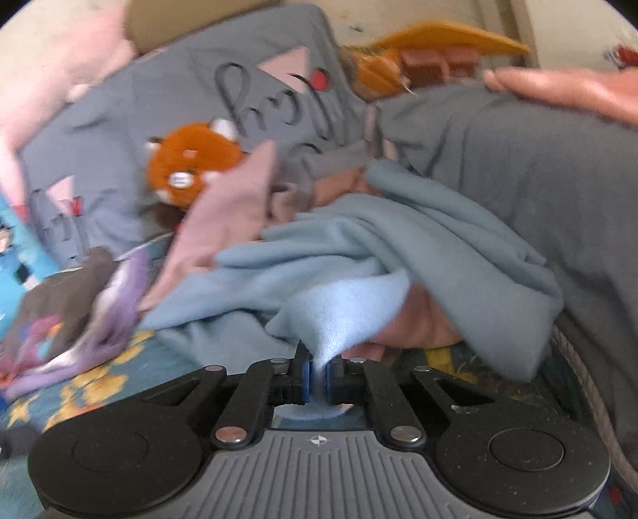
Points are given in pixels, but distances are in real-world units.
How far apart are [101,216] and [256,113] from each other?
410 millimetres

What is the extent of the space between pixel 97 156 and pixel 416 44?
27.49 inches

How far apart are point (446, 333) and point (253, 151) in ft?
1.216

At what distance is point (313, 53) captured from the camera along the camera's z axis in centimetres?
46.3

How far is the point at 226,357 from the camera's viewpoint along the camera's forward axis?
22.1 cm

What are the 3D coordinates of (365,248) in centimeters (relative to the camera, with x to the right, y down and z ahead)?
(3.6, -2.4, 23.8)

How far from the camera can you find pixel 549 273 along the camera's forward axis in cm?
16.7

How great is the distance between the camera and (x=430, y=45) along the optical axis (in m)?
0.400

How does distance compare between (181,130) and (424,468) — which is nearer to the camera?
(424,468)

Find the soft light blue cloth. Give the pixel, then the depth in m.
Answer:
(359, 255), 0.242 m

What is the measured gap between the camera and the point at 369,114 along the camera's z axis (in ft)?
1.488

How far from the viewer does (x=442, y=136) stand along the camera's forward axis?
273mm

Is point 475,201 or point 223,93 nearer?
point 475,201

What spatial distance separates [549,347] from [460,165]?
0.189 meters

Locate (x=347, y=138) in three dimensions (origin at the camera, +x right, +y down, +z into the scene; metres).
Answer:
(0.052, -0.265, 0.517)

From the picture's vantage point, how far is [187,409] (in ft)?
0.203

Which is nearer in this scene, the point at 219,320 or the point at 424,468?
the point at 424,468

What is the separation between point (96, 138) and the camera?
458 mm
